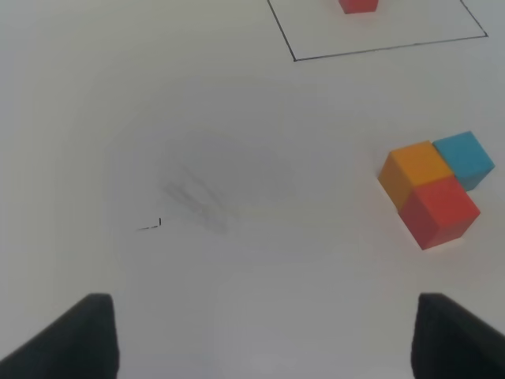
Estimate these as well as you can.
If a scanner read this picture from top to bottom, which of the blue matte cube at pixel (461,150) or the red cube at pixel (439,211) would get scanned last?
the red cube
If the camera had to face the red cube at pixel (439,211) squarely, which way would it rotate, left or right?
right
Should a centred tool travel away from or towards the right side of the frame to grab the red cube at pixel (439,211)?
towards
